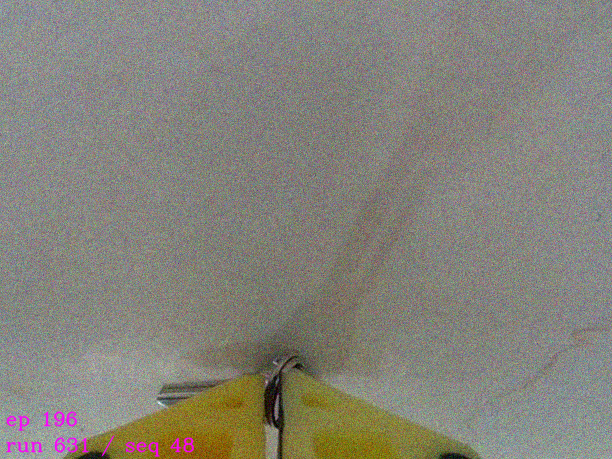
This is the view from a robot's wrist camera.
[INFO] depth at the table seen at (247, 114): 8.8 centimeters
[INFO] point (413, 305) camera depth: 9.9 centimeters
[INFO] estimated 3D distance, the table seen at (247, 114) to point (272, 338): 4.5 centimeters
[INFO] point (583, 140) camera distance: 9.0 centimeters
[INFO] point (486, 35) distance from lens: 8.5 centimeters
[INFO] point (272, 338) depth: 10.1 centimeters
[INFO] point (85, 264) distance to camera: 9.5 centimeters
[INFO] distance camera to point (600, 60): 8.7 centimeters
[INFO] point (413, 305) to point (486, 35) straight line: 5.1 centimeters
